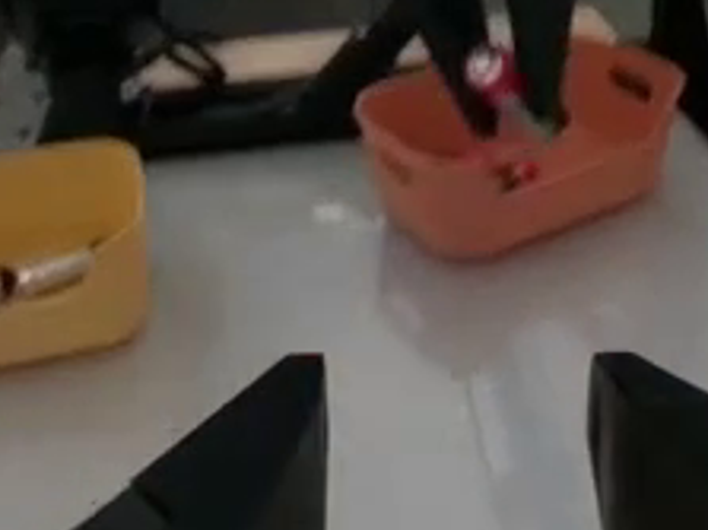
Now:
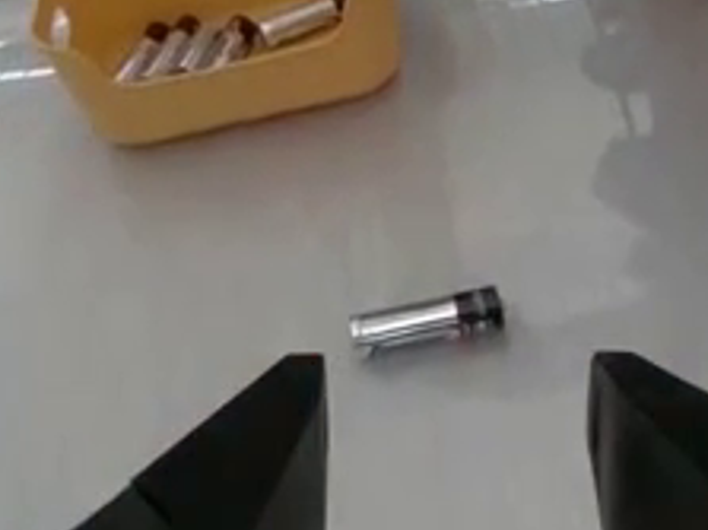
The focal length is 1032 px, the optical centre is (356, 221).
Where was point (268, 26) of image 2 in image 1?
[26, 276]
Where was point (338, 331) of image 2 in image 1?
out of view
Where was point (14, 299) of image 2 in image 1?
out of view
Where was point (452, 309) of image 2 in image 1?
out of view
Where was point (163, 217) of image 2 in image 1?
out of view
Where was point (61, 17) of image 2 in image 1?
out of view
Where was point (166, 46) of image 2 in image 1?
out of view
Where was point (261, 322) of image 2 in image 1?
out of view
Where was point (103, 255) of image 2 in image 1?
out of view
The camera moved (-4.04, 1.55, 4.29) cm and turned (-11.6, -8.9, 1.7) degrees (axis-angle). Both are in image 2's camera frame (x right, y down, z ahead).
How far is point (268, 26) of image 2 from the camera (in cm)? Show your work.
Match in image 1: (26, 276)
Lens distortion: small
Without the rotation = (26, 276) rotated by (11.6, 8.9, -1.7) degrees = (193, 75)
Disparity in x = 193 - 268 = -75 px
Pixels from centre = 193 - 356 = -163 px
Depth = (focal length * move right - pixels from centre * move ahead) / disparity = (1032 * (-4.04) - (-163) * 4.29) / (-75) = (-4169.28 - (-699.27)) / (-75) = -3470.01 / (-75) = 46.3 cm
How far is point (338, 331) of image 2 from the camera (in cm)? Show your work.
Match in image 1: out of view, so can't triangulate
Estimated depth: about 34.5 cm
